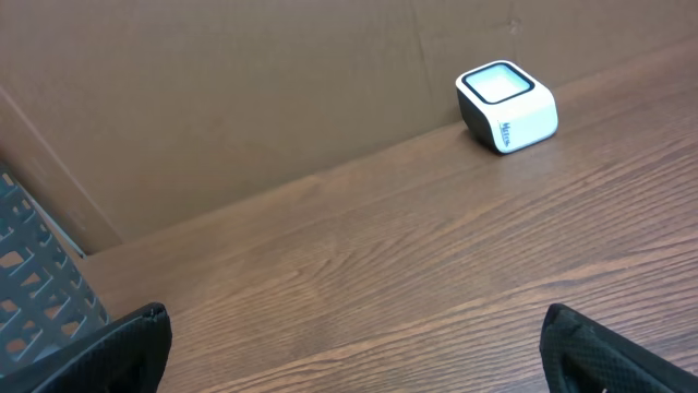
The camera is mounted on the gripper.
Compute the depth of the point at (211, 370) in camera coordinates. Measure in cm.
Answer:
The camera is 32.7 cm from the point at (211, 370).
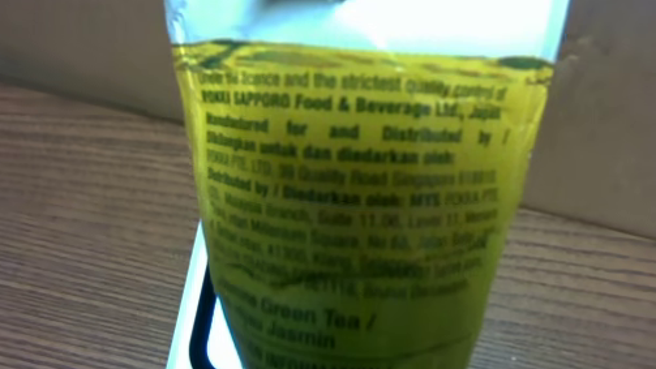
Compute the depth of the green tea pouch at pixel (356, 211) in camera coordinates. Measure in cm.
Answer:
The camera is 6.0 cm from the green tea pouch at pixel (356, 211).
